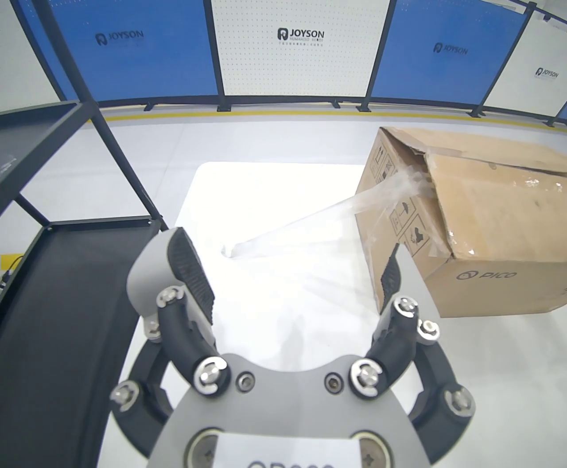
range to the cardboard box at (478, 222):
0.189 m.
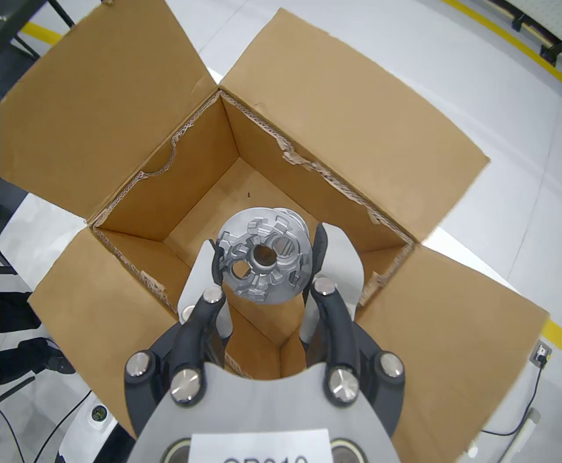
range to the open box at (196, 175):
0.333 m.
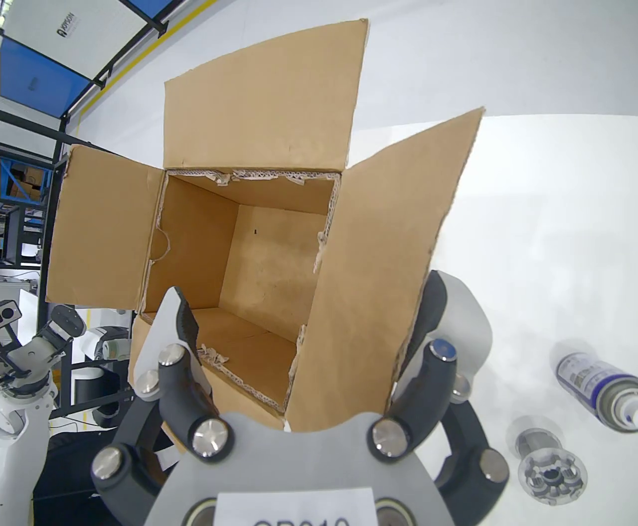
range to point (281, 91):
0.235 m.
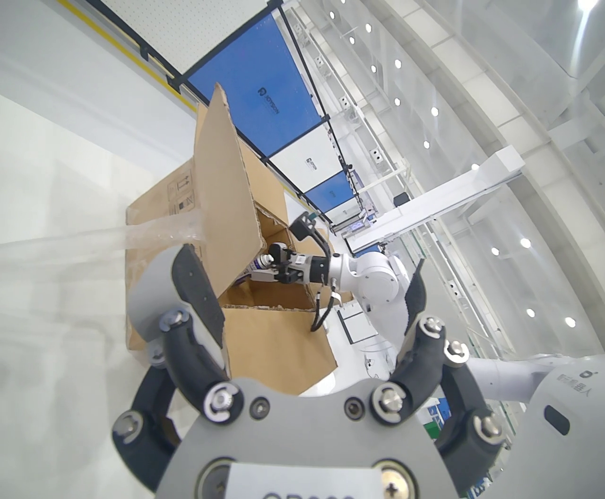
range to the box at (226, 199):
0.234 m.
